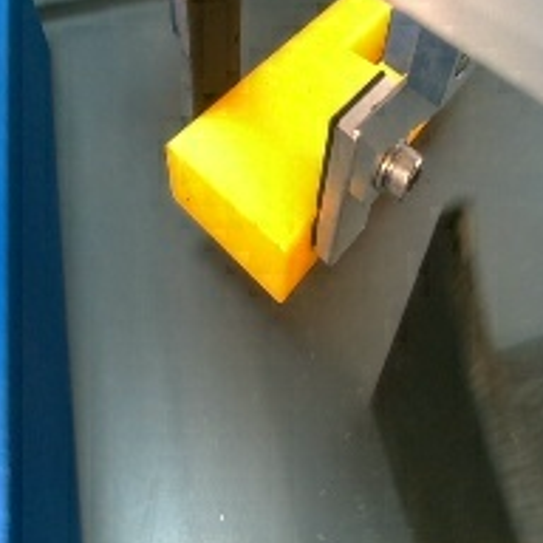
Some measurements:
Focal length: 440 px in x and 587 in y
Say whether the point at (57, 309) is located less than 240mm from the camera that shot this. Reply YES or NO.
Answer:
YES
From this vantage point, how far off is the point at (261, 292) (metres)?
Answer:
0.172m
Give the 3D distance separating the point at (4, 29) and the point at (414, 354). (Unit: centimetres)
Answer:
17.2cm
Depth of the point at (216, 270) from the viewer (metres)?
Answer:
0.176m
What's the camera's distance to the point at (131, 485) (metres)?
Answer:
0.140m
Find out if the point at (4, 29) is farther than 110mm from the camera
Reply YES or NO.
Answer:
YES
